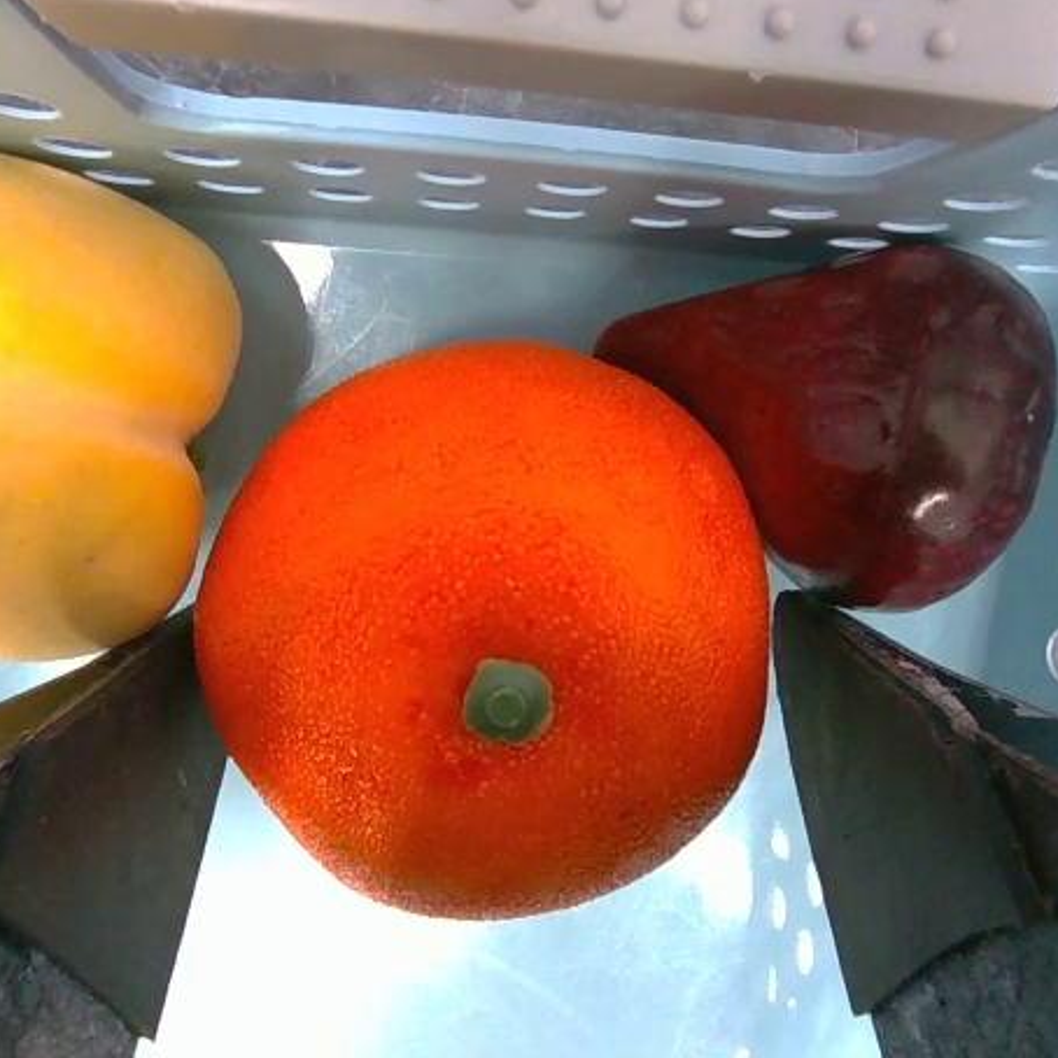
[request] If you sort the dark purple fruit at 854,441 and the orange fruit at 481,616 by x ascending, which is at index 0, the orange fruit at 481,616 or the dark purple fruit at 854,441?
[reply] The orange fruit
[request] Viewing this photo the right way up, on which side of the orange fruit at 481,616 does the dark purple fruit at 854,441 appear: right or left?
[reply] Right
